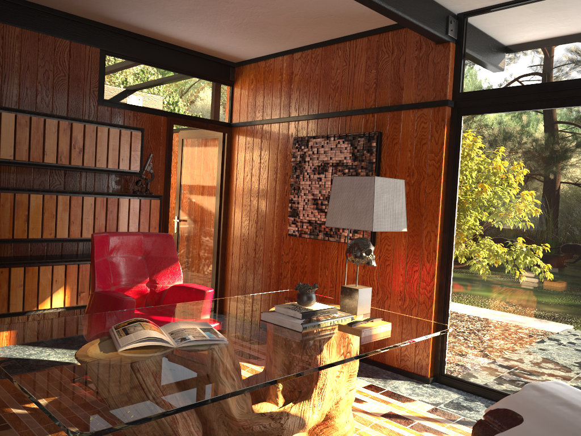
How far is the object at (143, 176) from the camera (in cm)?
425.9
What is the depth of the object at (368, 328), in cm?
235.8
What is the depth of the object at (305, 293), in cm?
249.8
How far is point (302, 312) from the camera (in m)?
2.469
